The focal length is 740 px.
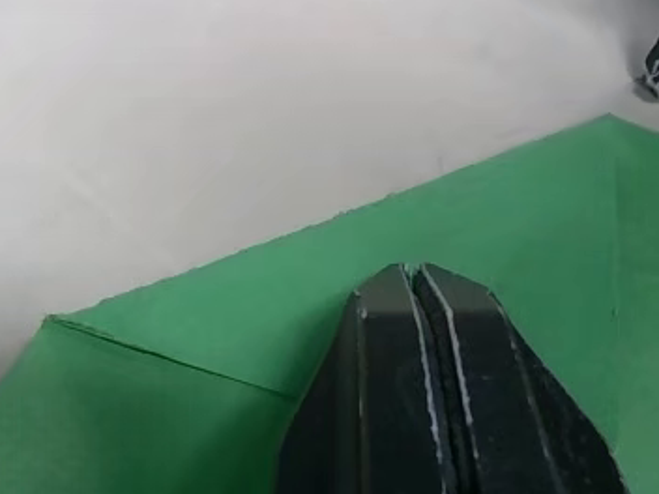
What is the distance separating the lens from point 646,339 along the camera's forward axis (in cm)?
9.9

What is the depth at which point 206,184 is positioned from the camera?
0.363 feet

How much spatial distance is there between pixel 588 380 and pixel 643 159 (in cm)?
4.7

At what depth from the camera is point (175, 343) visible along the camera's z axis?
0.092 m

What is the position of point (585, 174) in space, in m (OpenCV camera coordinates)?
(0.039, -0.011, 0.112)

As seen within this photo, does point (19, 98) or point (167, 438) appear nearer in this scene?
point (167, 438)

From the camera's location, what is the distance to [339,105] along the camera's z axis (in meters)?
0.124

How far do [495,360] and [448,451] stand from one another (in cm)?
1.1

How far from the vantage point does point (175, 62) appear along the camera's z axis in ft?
0.403

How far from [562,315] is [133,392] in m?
0.057

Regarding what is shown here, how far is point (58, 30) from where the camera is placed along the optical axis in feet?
0.403

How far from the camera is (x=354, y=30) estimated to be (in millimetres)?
135

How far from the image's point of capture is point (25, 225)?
0.102 meters

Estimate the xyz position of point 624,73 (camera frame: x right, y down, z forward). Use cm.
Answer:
(5.6, -3.3, 13.8)

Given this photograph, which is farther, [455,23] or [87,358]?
[455,23]

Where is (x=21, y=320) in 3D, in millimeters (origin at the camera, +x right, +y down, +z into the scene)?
(-39, 9, 95)

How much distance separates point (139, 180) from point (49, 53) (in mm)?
30

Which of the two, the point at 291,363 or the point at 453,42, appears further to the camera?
the point at 453,42

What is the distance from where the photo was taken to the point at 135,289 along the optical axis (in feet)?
0.327

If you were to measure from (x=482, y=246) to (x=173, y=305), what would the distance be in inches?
1.70
